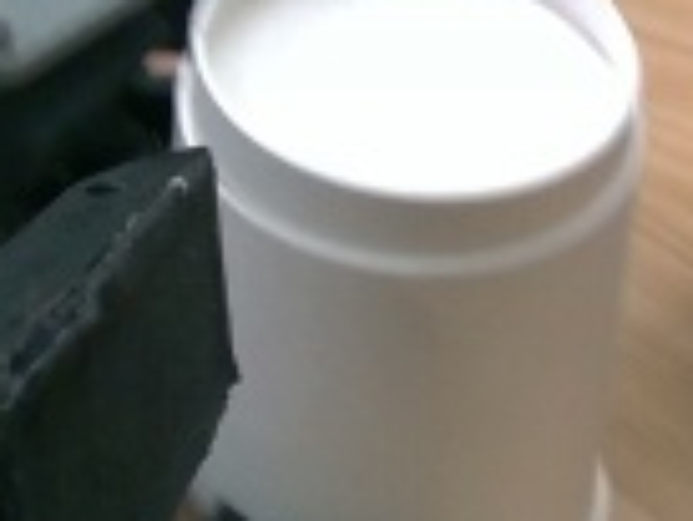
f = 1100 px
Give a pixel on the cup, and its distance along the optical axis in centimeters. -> (412, 270), 13.7 cm
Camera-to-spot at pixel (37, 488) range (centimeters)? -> 7.2 cm
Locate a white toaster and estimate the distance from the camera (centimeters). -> The camera can't see the white toaster from here.
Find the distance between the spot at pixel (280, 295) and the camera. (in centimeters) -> 14.6 cm
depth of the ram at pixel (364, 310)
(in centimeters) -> This photo doesn't show any ram.
